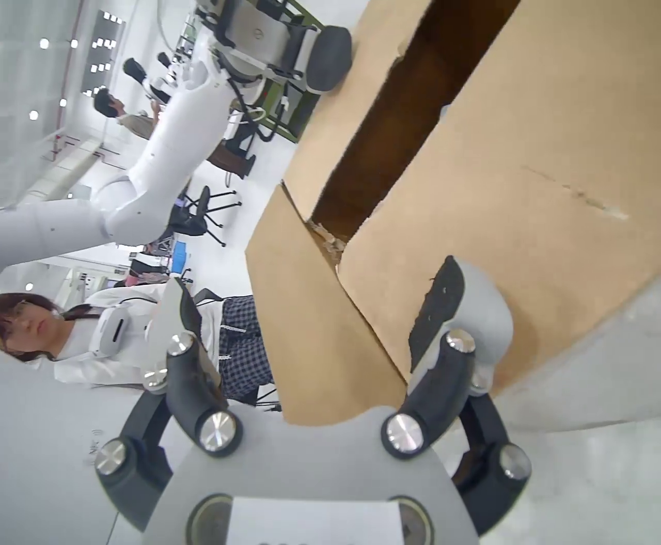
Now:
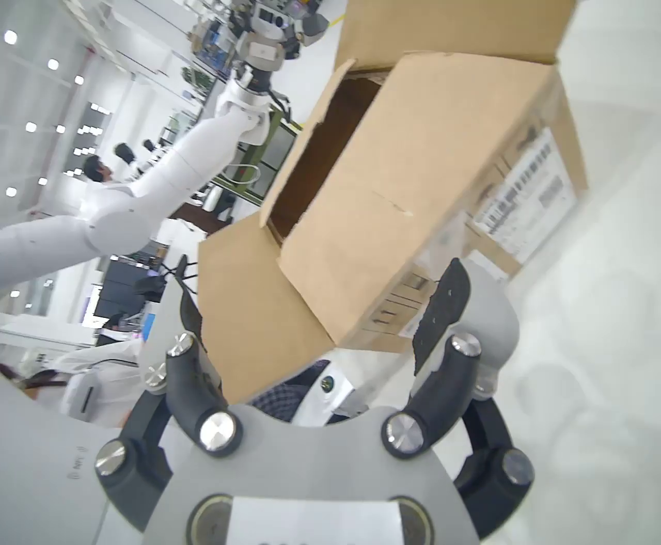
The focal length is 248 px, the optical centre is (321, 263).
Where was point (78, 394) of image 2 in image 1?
[109, 333]
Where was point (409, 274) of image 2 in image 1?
hidden
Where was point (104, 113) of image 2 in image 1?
[117, 22]
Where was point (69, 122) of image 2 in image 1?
[83, 35]
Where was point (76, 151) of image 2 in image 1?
[93, 68]
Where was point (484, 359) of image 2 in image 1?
on the gripper
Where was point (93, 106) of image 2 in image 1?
[105, 15]
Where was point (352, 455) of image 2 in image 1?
on the gripper
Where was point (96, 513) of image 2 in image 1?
hidden
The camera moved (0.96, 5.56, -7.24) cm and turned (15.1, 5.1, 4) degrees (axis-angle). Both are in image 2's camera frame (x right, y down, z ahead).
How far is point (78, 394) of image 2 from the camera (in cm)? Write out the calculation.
Match in image 1: (109, 333)
Lens distortion: too large to triangulate
Depth by eye ~ 63.5 cm
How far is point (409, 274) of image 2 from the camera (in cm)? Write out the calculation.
Match in image 1: hidden, so can't triangulate
Depth by eye ~ 17.5 cm
